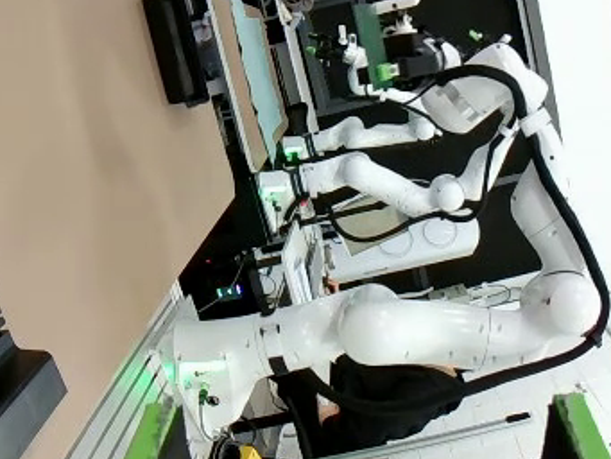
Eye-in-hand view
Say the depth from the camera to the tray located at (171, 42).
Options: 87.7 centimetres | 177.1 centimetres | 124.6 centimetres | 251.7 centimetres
87.7 centimetres
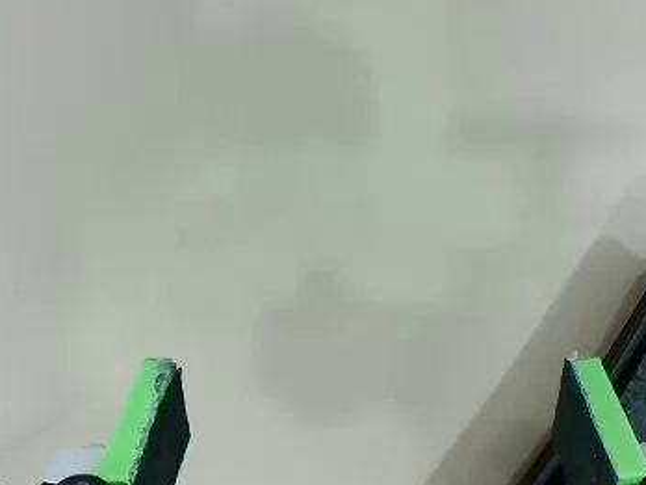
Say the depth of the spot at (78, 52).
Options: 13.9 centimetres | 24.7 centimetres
24.7 centimetres
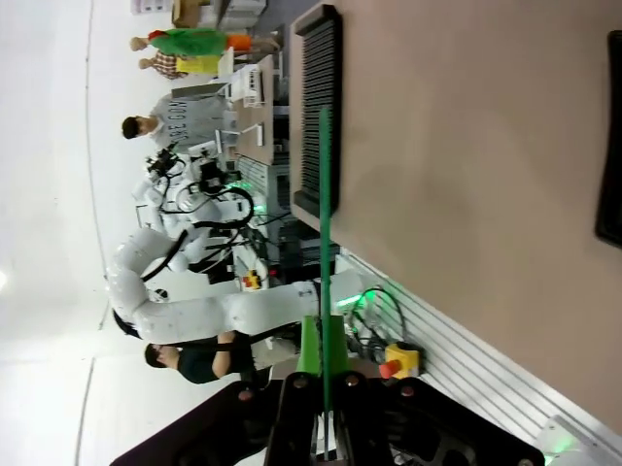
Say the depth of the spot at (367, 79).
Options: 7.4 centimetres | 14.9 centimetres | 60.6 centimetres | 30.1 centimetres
60.6 centimetres
